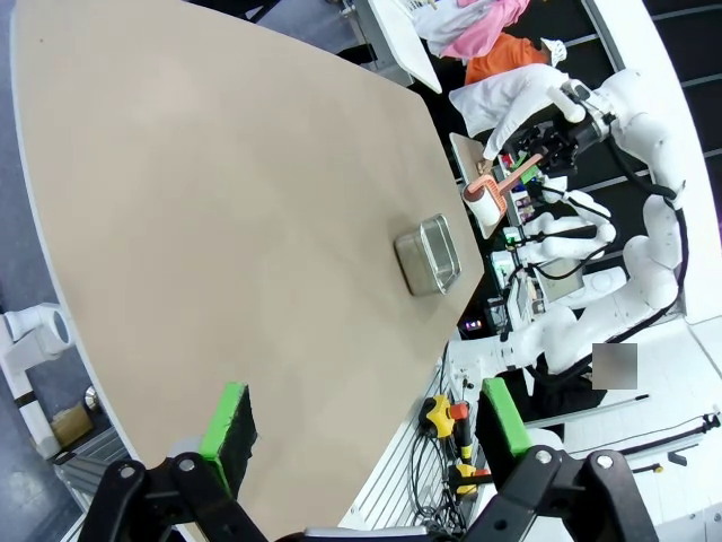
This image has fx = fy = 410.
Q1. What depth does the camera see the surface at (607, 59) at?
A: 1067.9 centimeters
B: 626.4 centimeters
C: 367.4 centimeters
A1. C: 367.4 centimeters

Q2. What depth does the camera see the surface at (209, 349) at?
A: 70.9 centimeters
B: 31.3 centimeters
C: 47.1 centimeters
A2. B: 31.3 centimeters

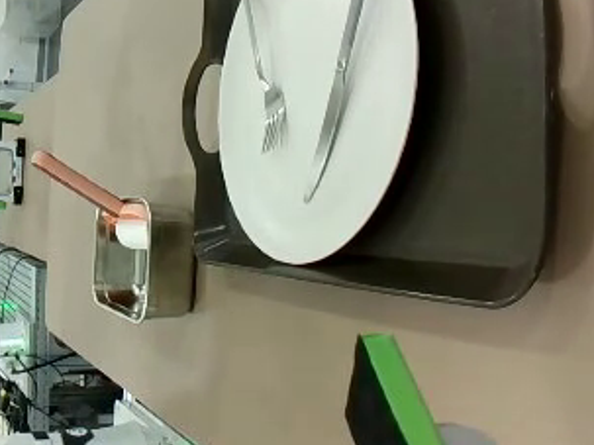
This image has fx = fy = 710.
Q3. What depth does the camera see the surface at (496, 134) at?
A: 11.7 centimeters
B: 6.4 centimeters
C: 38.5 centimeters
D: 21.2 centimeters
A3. C: 38.5 centimeters

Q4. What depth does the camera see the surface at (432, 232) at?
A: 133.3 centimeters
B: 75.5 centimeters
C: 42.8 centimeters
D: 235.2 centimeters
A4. C: 42.8 centimeters

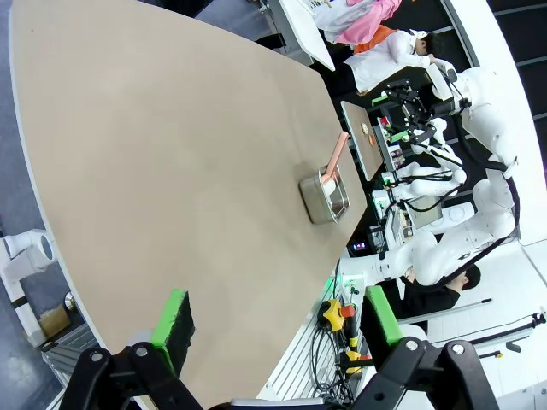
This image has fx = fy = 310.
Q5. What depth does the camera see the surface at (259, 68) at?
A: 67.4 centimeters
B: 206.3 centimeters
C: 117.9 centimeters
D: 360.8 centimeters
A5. A: 67.4 centimeters

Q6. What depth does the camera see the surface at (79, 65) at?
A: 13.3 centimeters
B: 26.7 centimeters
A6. B: 26.7 centimeters

